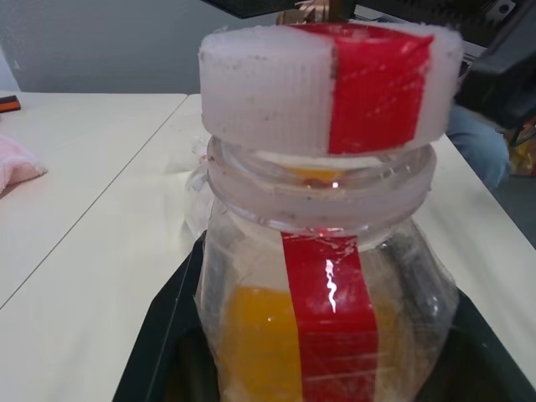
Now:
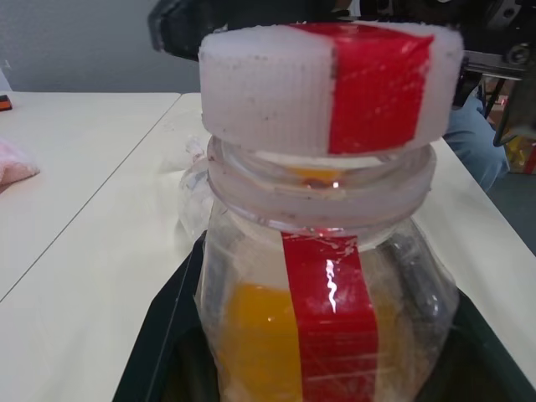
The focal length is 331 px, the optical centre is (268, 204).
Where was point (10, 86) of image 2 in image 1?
[19, 87]
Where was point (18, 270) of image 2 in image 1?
[25, 270]
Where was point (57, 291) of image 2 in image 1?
[63, 290]
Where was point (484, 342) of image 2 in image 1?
on the gripper
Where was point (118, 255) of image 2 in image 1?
[124, 256]
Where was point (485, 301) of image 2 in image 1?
[492, 305]
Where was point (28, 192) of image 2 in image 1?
[35, 191]
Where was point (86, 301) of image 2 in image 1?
[92, 301]
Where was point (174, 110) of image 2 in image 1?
[180, 111]
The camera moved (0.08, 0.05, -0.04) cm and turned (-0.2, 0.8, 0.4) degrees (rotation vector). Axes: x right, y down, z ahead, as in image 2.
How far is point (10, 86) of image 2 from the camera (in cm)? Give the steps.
Same point in image 1: (19, 87)
Lens distortion: too large to triangulate
Depth by eye ≈ 72.1 cm
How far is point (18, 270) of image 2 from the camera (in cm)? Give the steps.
Same point in image 1: (25, 270)
Lens distortion: small
With the camera's turn undone = (25, 270) rotated by (0.2, -0.8, -0.4) degrees = (18, 271)
Parallax in y = 271 - 270 = 1 px, too small to triangulate
Depth by eye ≈ 25.8 cm
